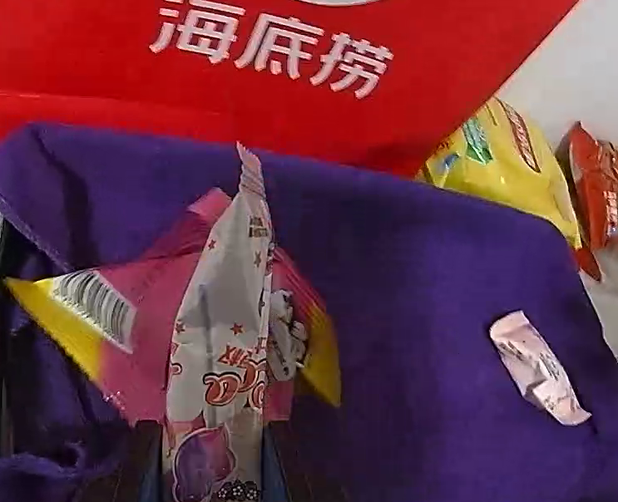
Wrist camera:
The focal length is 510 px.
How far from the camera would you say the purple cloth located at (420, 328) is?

About 25.4cm from the camera.

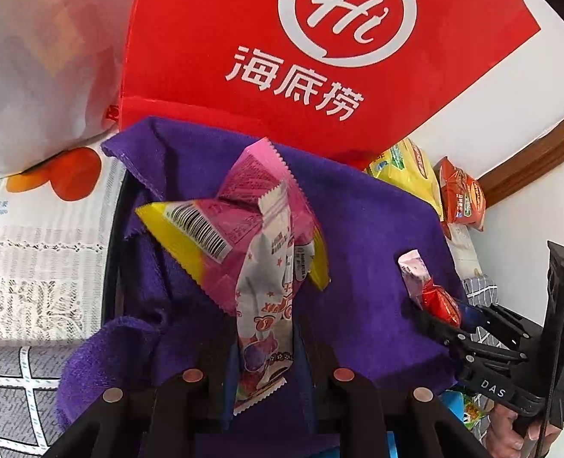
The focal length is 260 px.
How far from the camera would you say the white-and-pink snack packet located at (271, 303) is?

About 10.2cm from the camera.

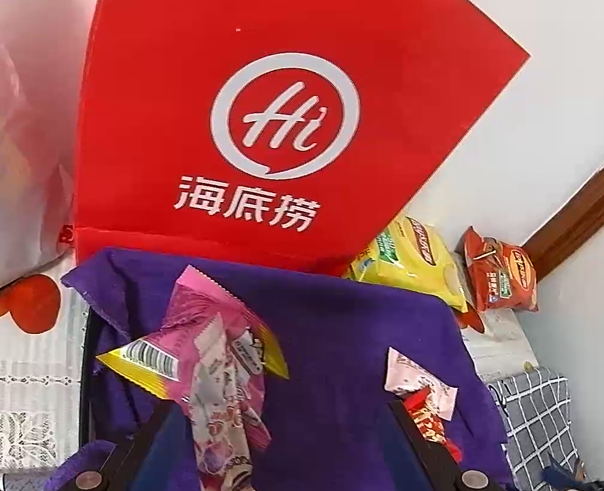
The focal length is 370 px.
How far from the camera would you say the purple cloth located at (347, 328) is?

About 31.4cm from the camera.

